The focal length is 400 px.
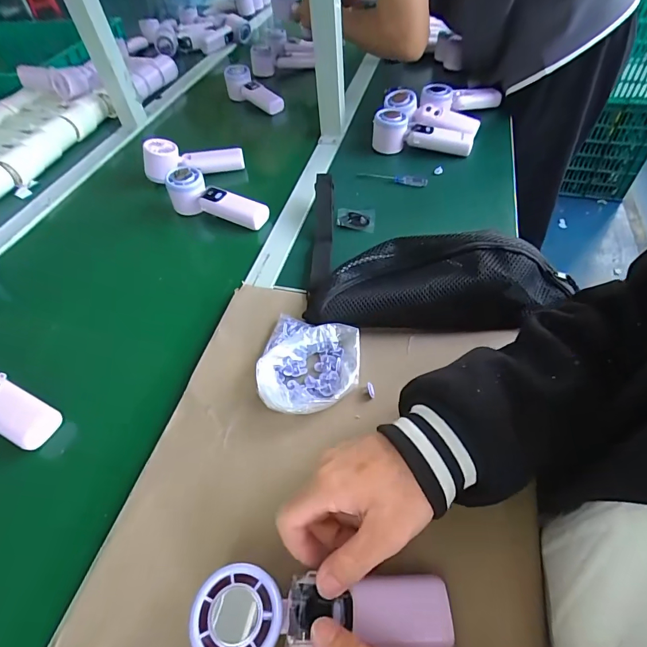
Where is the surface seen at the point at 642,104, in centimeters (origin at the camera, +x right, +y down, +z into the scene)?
(115.6, -79.5, 145.7)

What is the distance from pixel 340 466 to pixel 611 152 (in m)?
1.930

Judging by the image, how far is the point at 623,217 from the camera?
1746mm

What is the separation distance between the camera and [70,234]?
0.693 metres

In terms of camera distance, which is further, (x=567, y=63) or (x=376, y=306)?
(x=567, y=63)

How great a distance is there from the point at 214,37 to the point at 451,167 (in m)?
0.815

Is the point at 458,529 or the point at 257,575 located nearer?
the point at 257,575

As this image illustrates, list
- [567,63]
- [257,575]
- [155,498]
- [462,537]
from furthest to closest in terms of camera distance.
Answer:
[567,63], [155,498], [462,537], [257,575]

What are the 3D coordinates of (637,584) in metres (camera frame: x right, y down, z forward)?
(0.166, 0.138, 0.213)

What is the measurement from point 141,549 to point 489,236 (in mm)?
436

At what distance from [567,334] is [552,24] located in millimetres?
658

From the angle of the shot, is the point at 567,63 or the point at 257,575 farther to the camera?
the point at 567,63

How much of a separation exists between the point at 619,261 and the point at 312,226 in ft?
4.897

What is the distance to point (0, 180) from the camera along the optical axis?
2.243 ft

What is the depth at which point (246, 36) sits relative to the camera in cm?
115.2

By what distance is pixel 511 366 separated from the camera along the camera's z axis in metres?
0.296

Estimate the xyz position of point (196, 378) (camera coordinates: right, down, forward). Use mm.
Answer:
(-132, 57, 417)

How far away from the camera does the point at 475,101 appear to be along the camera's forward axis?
0.767 m

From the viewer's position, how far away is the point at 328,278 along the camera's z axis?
502 millimetres

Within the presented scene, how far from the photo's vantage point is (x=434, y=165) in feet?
2.201

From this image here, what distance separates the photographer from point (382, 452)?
0.886 ft

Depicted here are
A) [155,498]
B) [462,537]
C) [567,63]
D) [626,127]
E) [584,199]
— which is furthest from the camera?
[584,199]

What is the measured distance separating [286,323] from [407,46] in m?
0.664
